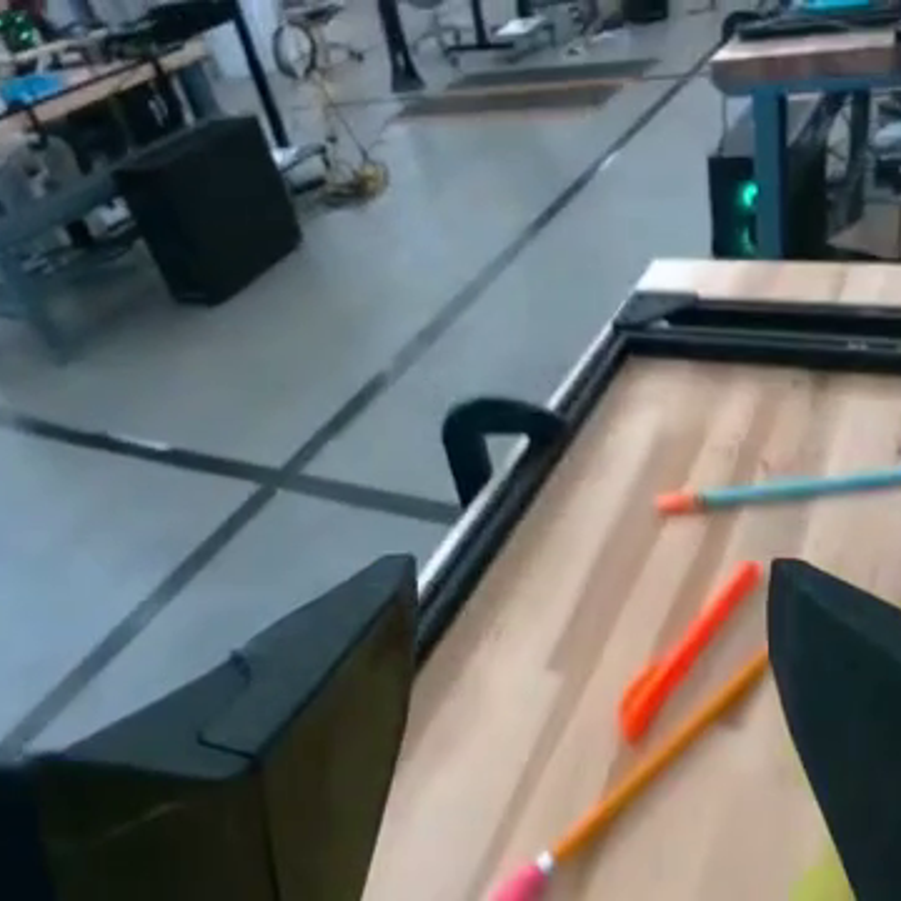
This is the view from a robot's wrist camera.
Measured from the fingertips, the orange pencil at <646, 692> is 0.334 metres away.
